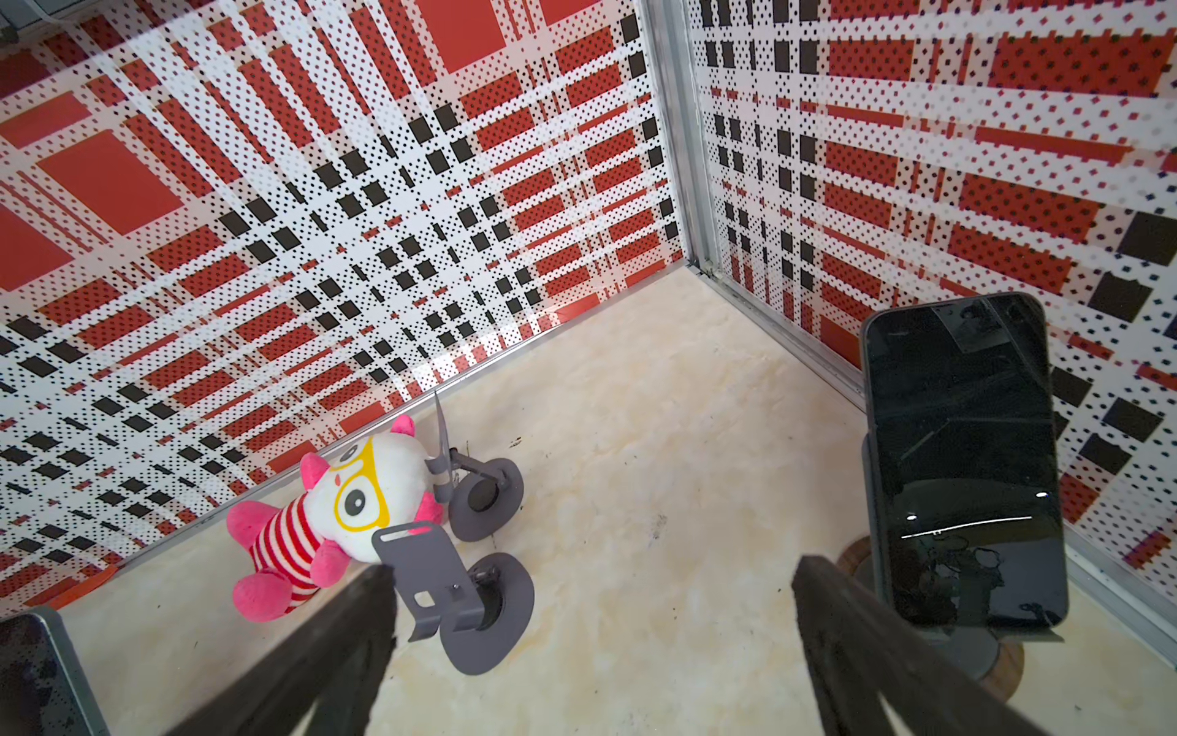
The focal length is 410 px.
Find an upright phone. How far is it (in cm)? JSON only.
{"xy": [961, 459], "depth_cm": 19.1}
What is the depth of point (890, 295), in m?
0.36
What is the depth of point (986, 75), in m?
0.23
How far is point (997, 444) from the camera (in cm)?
18.7
